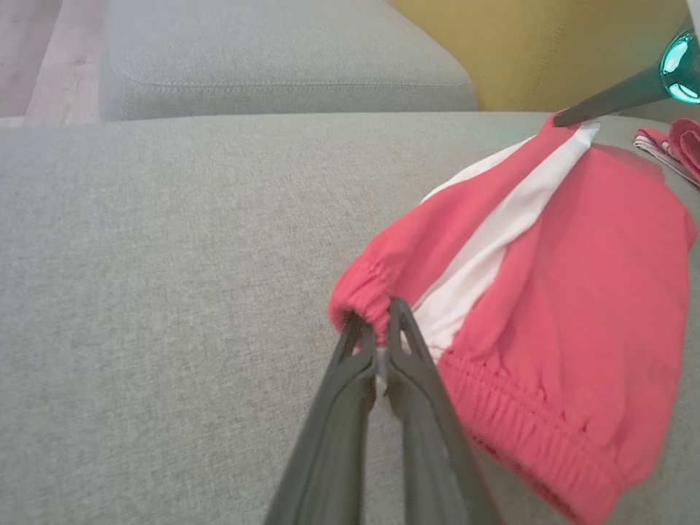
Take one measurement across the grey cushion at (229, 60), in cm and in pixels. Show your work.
Real size: about 52.6 cm
Edges: (103, 60), (455, 60)
Size in pixels = 455 - 103 = 352 px
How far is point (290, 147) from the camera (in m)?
0.285
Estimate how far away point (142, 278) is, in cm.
18.0
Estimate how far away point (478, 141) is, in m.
0.347
